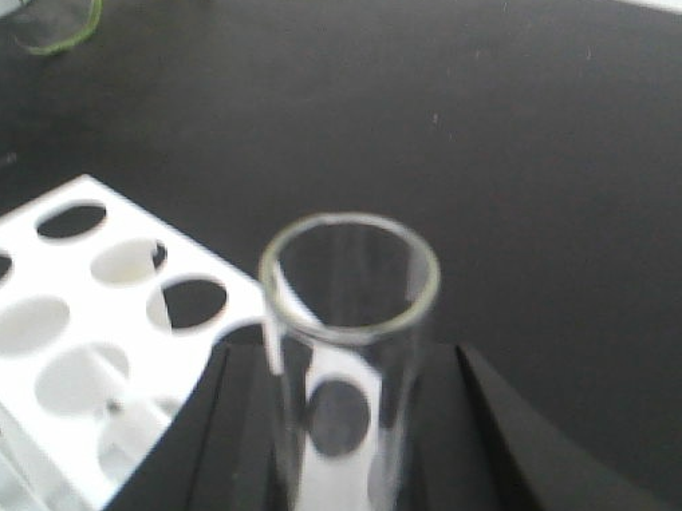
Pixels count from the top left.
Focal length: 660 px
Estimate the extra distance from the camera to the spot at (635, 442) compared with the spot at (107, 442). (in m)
0.104

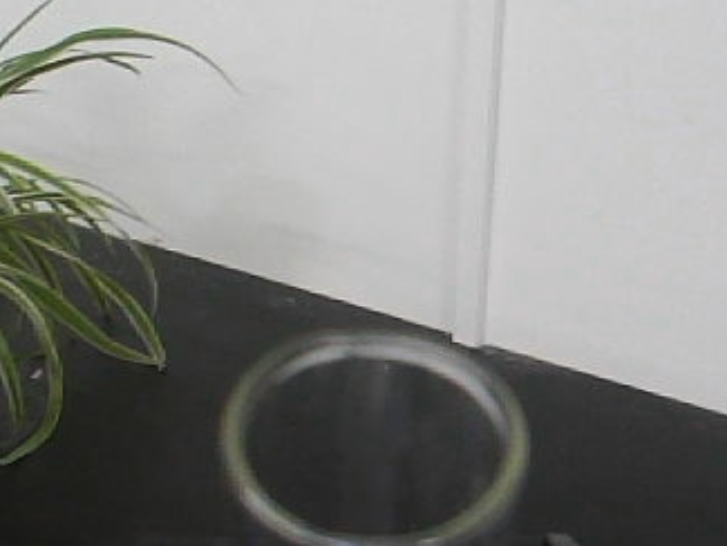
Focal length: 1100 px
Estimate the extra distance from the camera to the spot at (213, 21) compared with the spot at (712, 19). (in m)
0.250

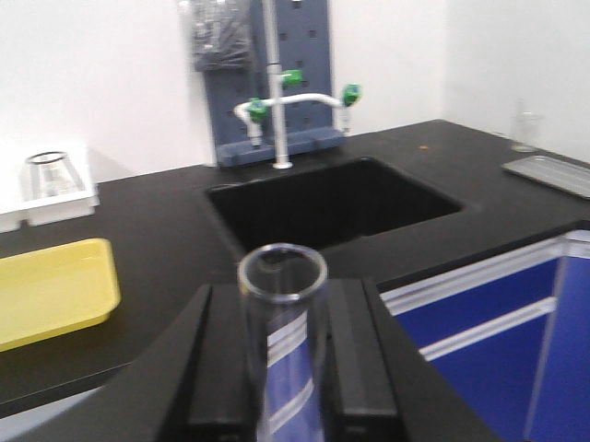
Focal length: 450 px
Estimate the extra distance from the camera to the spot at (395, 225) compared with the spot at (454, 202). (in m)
0.215

